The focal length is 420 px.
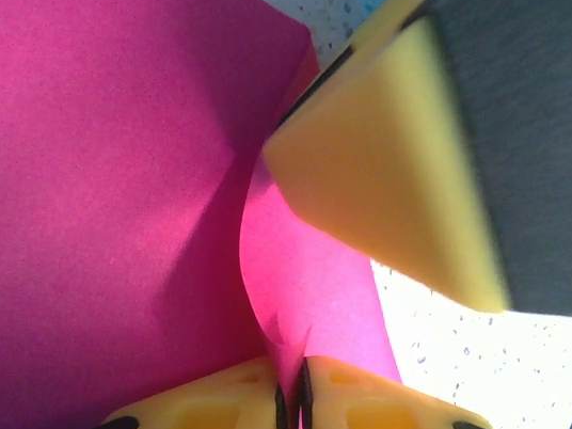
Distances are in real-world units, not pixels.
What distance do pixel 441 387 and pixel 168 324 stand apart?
0.303 feet

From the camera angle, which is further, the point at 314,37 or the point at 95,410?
the point at 314,37

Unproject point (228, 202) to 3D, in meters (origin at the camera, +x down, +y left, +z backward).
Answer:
(-0.002, 0.012, -0.085)

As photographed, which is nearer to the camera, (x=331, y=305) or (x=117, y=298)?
(x=117, y=298)

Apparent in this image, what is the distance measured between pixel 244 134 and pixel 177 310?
38 millimetres

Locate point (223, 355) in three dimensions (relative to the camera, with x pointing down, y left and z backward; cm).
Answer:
(2.9, 1.3, -8.5)

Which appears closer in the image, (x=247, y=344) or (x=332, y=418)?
(x=332, y=418)

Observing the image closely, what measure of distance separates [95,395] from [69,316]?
1.5 centimetres

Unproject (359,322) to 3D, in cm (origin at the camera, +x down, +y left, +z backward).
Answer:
(2.8, -1.9, -10.5)

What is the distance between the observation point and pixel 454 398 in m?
0.13

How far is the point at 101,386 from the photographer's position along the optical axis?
7.4cm

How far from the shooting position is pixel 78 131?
0.229ft

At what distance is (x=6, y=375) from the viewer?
2.59 inches

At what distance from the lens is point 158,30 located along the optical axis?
2.99 inches

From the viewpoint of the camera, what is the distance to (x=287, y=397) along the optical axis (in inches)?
2.93

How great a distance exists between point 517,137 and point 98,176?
0.208 ft

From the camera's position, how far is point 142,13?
0.07 m

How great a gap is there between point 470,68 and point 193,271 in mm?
61

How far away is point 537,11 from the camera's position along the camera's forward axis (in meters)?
0.03

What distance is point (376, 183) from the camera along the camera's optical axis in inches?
1.99

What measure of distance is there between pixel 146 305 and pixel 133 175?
0.02 m
